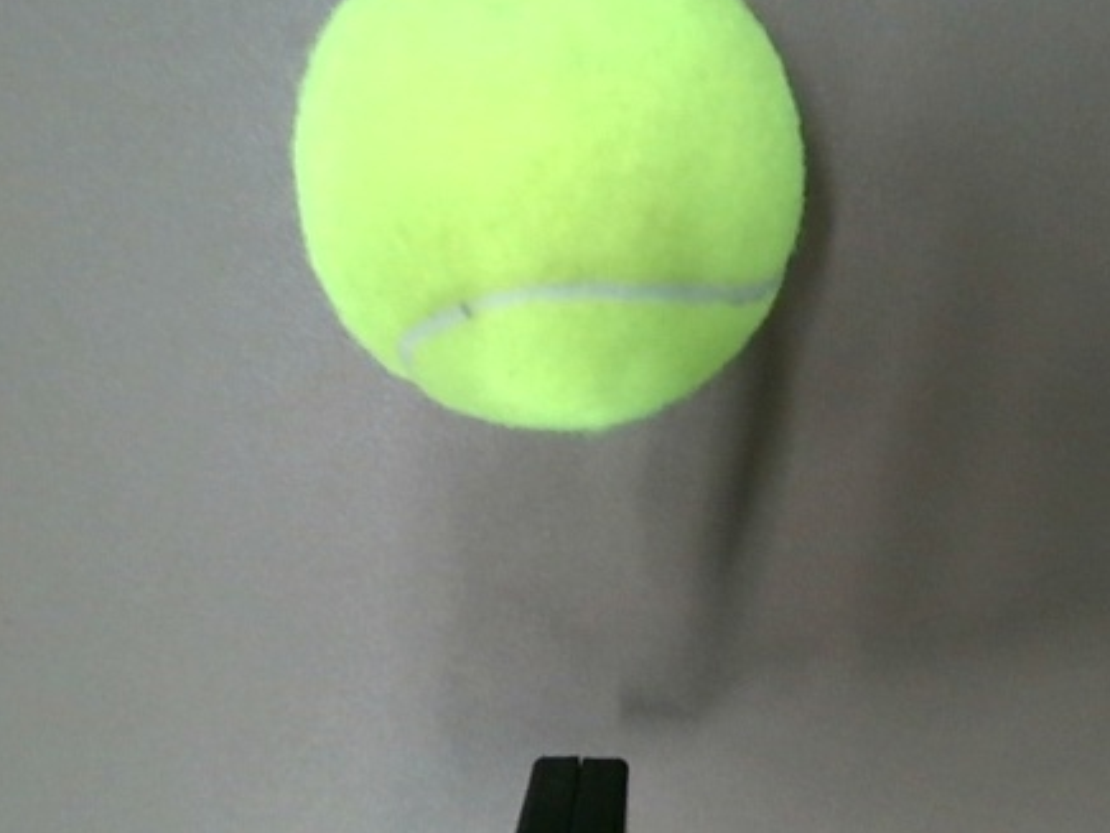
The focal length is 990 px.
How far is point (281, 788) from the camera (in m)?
0.184
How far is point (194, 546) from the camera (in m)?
0.170
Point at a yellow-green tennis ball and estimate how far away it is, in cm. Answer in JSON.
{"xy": [548, 166], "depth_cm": 11.9}
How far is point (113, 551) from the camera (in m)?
0.171
